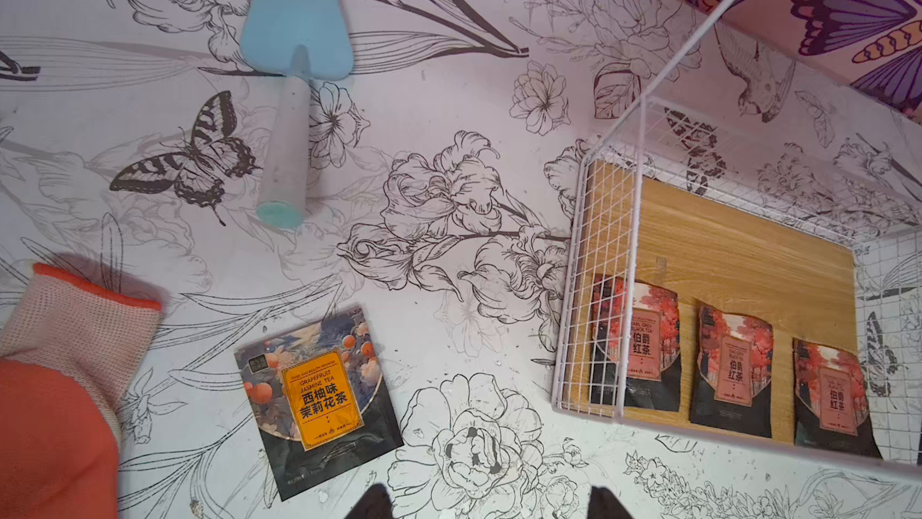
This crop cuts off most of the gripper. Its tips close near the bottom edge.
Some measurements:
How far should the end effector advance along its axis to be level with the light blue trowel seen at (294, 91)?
That'd be 21.7 cm.
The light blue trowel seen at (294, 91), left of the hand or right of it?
I'd say left.
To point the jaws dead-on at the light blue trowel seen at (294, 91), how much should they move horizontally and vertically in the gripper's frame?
Go 13.3 cm to the left and 9.3 cm up.
